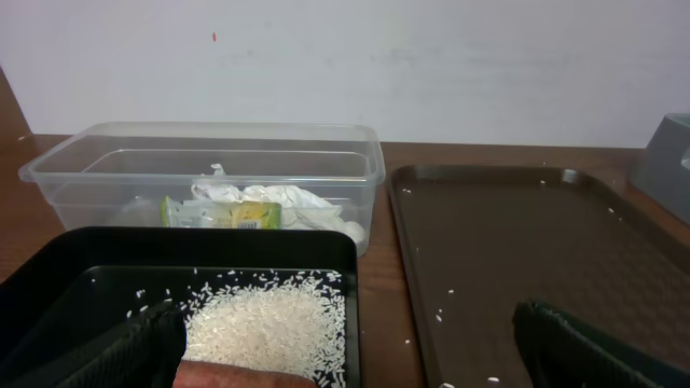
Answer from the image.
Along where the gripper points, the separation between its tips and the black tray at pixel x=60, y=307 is 15.1 cm.
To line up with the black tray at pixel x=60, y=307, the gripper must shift left.
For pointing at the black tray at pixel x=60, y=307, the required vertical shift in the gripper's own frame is down.
